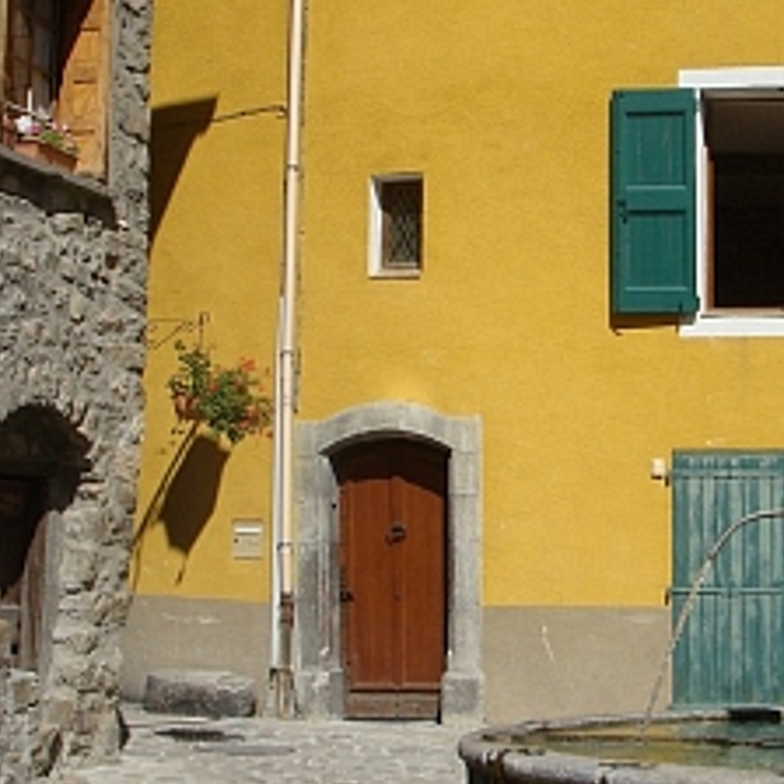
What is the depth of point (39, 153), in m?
9.88
